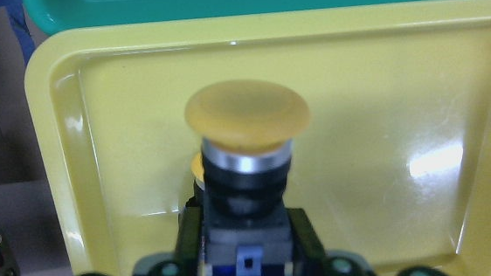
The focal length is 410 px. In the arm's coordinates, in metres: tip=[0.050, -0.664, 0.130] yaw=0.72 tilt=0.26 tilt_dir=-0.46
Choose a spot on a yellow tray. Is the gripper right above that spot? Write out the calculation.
Yellow tray: pixel (390, 170)
Spot straight below the gripper: (243, 233)
Gap right in the picture ≈ 0.136 m
Gap up in the picture ≈ -0.060 m (measured parallel to the ground, though from here the point appears above the landing spot)
Picture right, in the arm's axes = (cos(yaw), sin(yaw)) = (cos(0.72), sin(0.72)) = (0.752, 0.659)
Picture up, in the arm's axes = (-sin(yaw), cos(yaw)) = (-0.659, 0.752)
Move = gap right * picture right + gap up * picture up = 0.136 * (0.752, 0.659) + (-0.060) * (-0.659, 0.752) = (0.142, 0.045) m
New position = tip + move = (0.050, -0.664) + (0.142, 0.045) = (0.192, -0.619) m
Length of the move = sqrt(0.142^2 + 0.045^2) = 0.149 m
Lined up (within 0.02 m)? 0.149 >= 0.02, so no
